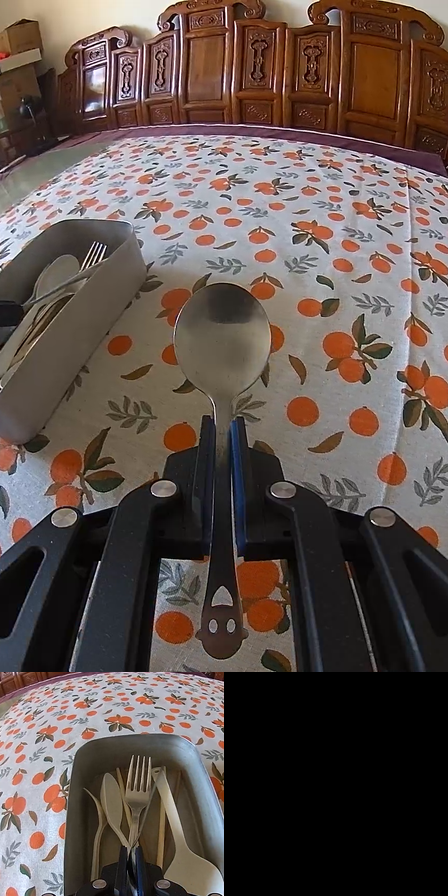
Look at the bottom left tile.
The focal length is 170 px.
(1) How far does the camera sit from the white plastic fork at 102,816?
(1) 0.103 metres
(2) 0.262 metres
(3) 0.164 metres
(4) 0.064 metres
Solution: 3
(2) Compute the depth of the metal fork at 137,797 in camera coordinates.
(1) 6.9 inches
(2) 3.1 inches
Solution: 1
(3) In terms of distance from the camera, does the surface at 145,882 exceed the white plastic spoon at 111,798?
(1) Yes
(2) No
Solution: 2
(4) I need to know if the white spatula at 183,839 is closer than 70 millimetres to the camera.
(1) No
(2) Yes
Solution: 1
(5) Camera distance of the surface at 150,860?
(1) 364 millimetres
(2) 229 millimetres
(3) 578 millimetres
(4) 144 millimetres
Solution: 4
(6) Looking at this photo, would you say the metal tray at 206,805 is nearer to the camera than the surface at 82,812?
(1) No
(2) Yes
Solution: 2
